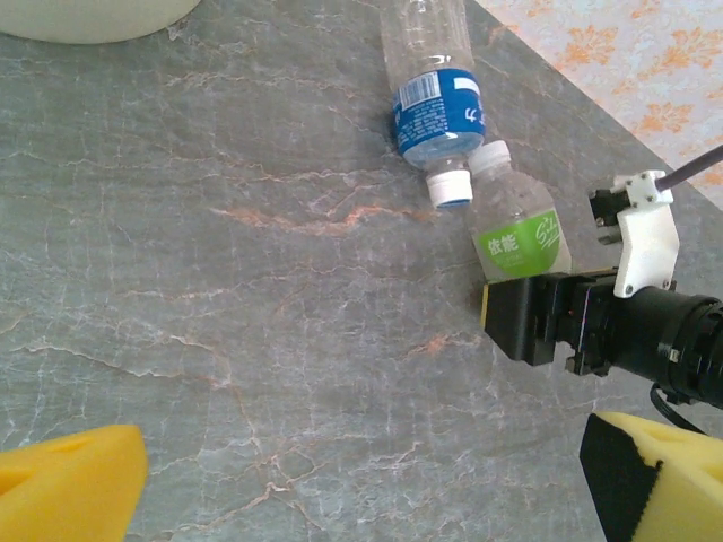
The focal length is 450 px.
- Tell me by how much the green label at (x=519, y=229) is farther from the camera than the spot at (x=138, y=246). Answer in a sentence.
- Measured from the camera, the green label at (x=519, y=229) sits behind the spot at (x=138, y=246) by 80mm.
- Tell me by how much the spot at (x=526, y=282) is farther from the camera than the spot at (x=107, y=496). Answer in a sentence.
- Measured from the camera, the spot at (x=526, y=282) sits behind the spot at (x=107, y=496) by 210mm.
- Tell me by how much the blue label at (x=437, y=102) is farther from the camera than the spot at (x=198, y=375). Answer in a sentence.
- Measured from the camera, the blue label at (x=437, y=102) sits behind the spot at (x=198, y=375) by 53mm.
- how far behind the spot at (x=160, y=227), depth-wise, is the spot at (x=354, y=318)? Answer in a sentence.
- From the viewpoint, the spot at (x=354, y=318) is farther than the spot at (x=160, y=227) by approximately 52mm.
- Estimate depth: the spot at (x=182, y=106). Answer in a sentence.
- The camera is separated from the spot at (x=182, y=106) by 270mm.
